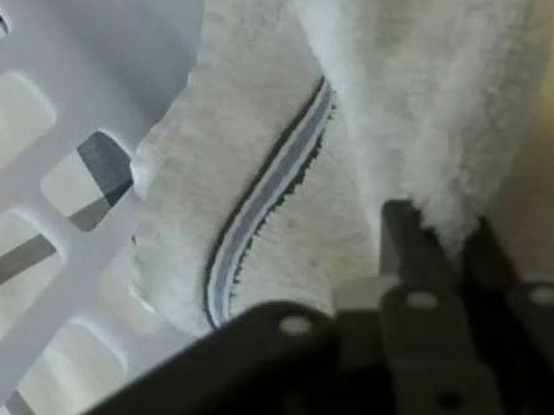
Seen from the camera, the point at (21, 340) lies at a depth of 0.22 m.
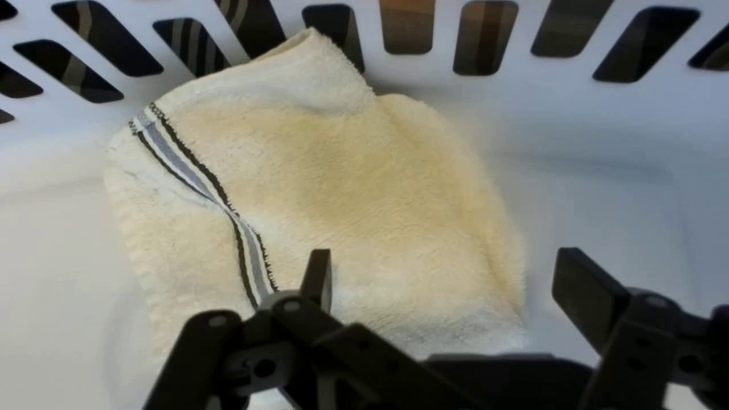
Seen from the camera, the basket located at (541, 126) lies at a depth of 0.21 m.
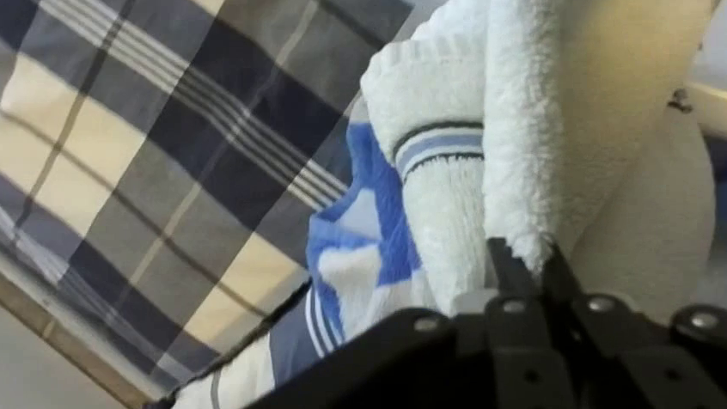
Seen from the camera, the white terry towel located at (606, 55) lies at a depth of 0.16 m.
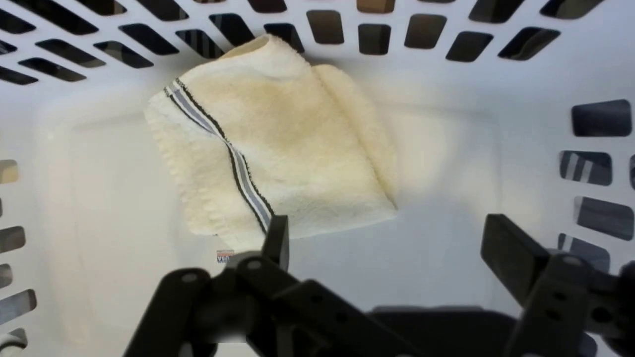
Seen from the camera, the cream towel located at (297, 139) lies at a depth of 0.28 m.
